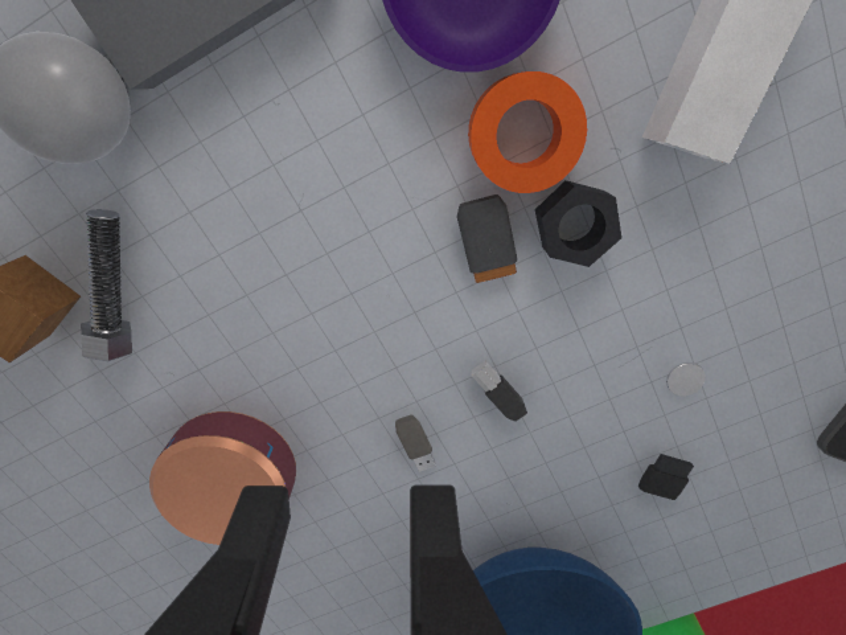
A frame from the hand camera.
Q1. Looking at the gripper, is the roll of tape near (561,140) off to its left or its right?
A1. Looks like right.

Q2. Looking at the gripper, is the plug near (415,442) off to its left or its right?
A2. Looks like right.

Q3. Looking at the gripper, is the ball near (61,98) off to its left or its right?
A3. Looks like left.

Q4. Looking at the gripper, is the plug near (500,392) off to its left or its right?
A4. Looks like right.

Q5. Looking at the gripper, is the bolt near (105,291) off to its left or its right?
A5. Looks like left.

